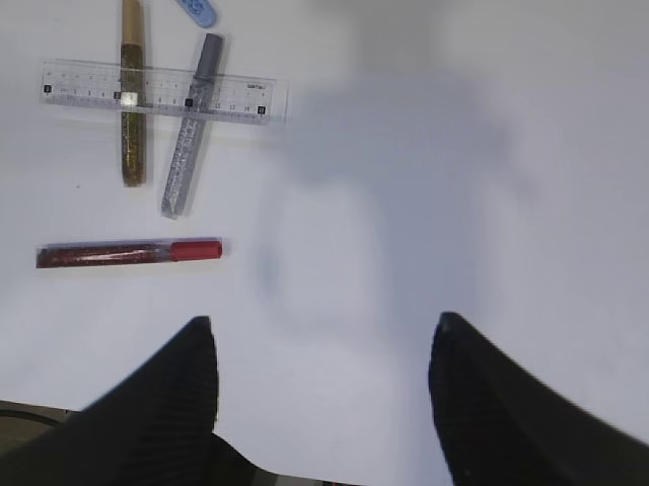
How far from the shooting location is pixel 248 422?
35.6 cm

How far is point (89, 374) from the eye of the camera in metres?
0.361

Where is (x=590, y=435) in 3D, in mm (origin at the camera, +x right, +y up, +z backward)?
(37, -30, -70)

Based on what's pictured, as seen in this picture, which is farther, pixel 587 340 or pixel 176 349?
pixel 587 340

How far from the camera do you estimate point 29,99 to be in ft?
1.192

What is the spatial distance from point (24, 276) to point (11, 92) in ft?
0.441

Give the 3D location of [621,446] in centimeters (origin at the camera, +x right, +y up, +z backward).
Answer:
(4.0, -3.0, -6.8)

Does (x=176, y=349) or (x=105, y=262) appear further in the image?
(x=105, y=262)

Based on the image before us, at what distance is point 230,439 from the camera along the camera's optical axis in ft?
1.171

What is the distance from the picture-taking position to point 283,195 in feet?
1.162

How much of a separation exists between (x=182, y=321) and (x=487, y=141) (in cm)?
25.0

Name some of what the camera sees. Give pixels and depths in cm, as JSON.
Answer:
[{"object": "ruler", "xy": [162, 94], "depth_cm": 35.3}, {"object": "red glue", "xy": [126, 253], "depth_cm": 34.9}]

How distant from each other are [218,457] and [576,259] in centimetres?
28.7

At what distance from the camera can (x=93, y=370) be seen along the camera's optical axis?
361mm

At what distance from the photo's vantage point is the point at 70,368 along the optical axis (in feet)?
1.188

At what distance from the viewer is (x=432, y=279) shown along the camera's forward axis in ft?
1.146

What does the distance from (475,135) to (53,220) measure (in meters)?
0.307
